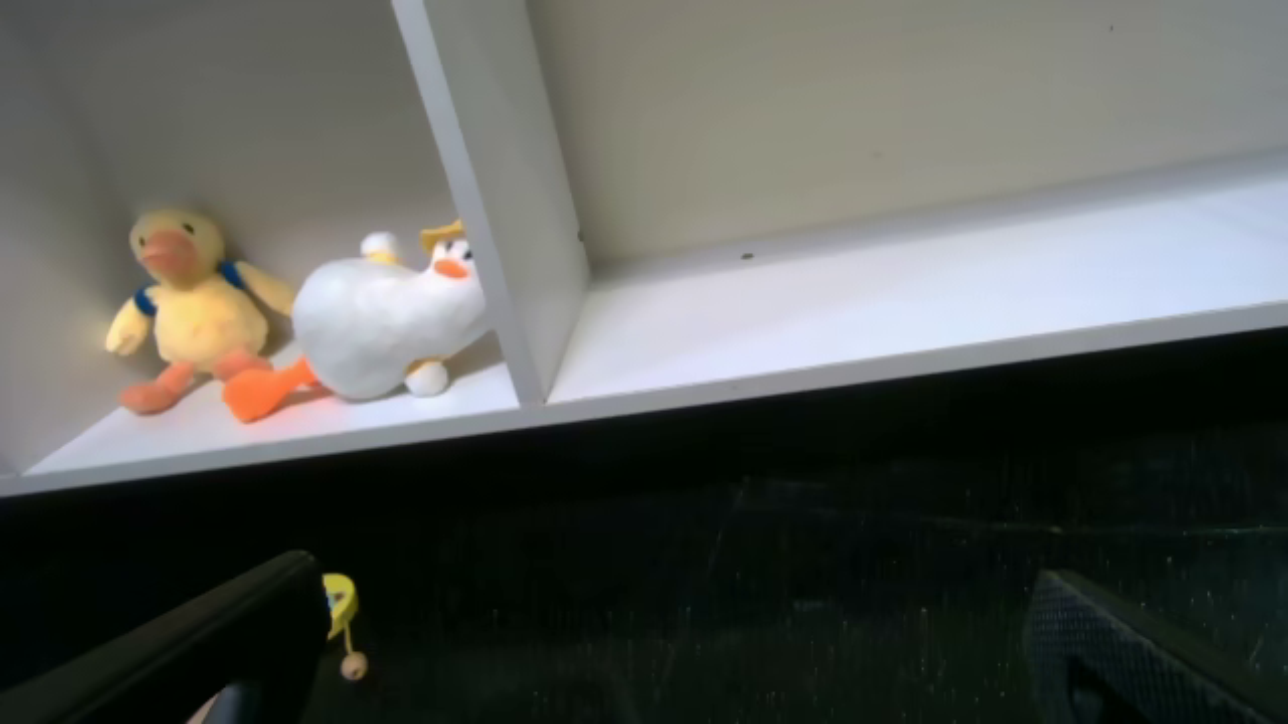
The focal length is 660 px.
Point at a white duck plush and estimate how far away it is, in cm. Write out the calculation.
Location: (387, 318)
Edges: (341, 261), (361, 398)
Size in pixels = sqrt((361 - 341)^2 + (398 - 261)^2) = 138 px
Real size ≈ 7.5 cm
Distance = focal length * real size / size in pixels = 660 * 7.5 / 138 = 35.9 cm
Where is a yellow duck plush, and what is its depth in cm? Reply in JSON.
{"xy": [212, 324], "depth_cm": 43.0}
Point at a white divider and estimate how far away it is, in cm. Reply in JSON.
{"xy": [467, 37], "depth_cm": 29.2}
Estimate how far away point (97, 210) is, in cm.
43.9
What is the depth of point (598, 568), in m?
0.344
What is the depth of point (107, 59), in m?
0.418
